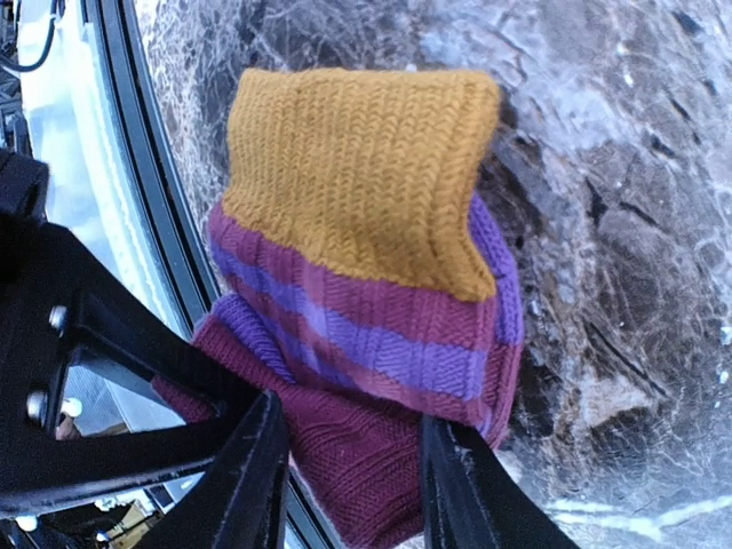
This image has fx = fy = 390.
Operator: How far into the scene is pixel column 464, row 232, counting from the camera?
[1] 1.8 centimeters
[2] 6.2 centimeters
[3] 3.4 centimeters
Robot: [2] 6.2 centimeters
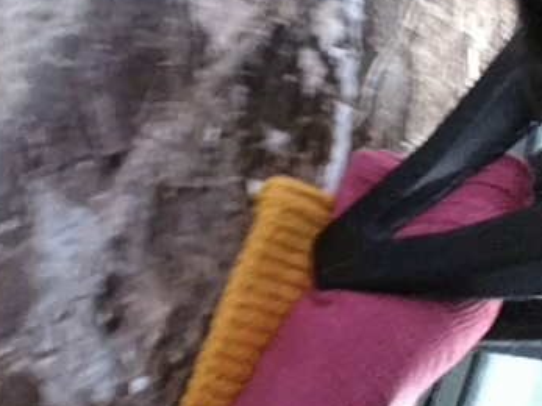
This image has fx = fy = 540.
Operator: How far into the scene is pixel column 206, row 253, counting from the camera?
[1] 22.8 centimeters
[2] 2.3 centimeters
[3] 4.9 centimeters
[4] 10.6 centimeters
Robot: [4] 10.6 centimeters
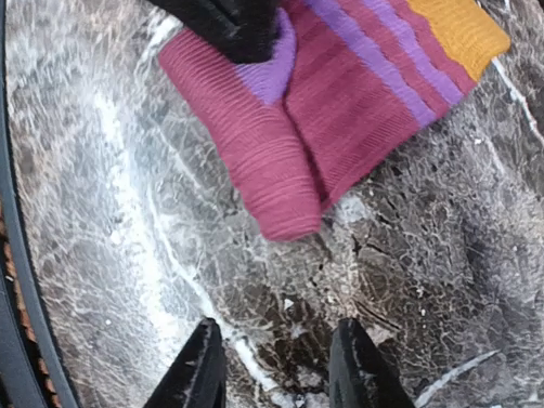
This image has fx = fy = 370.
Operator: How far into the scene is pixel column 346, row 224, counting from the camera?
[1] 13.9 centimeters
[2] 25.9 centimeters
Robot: [1] 13.9 centimeters
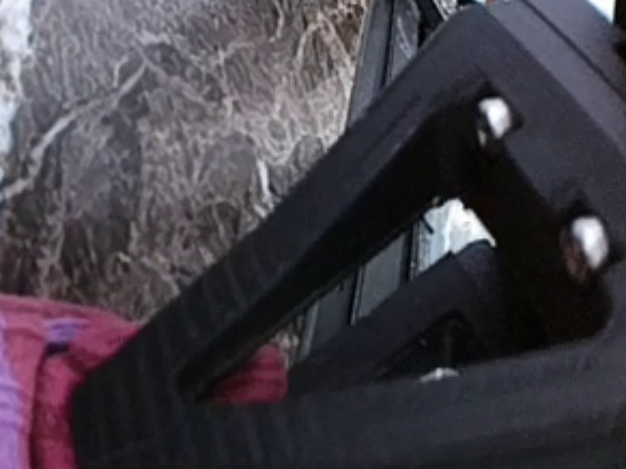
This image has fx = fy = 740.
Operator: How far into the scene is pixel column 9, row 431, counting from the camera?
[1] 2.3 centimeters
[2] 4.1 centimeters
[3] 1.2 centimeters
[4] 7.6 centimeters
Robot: [4] 7.6 centimeters
